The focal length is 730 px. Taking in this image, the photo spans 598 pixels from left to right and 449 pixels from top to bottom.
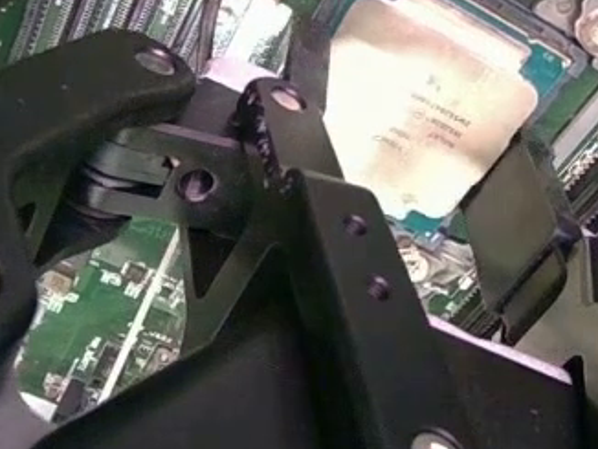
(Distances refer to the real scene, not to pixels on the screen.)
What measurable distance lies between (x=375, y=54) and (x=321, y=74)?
1.7 centimetres

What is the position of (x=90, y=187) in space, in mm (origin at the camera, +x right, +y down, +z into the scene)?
(-28, -5, 102)

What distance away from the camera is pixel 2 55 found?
0.15 m

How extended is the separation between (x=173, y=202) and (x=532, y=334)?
58mm

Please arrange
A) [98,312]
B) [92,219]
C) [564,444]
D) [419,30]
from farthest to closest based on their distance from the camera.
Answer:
[98,312] → [419,30] → [92,219] → [564,444]

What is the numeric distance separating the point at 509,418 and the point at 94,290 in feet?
0.47

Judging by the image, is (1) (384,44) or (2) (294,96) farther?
(1) (384,44)

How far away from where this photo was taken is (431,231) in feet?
0.55

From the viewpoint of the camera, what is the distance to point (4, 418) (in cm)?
6.6

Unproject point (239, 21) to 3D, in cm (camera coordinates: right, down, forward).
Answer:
(-1.2, -4.2, 14.6)

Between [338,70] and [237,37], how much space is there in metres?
0.02

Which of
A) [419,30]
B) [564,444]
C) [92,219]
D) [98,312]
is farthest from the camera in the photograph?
[98,312]

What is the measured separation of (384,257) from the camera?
8.3cm

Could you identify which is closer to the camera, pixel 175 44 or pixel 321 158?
pixel 321 158

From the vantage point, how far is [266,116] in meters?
0.10

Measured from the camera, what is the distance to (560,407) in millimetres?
86

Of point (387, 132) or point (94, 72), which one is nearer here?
point (94, 72)

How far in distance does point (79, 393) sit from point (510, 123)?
5.96 inches

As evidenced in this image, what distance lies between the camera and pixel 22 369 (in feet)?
0.73

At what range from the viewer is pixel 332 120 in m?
0.15

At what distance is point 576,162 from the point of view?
0.513 ft

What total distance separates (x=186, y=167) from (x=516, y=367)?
0.05 m

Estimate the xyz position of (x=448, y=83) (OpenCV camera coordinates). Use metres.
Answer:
(0.030, -0.028, 0.142)
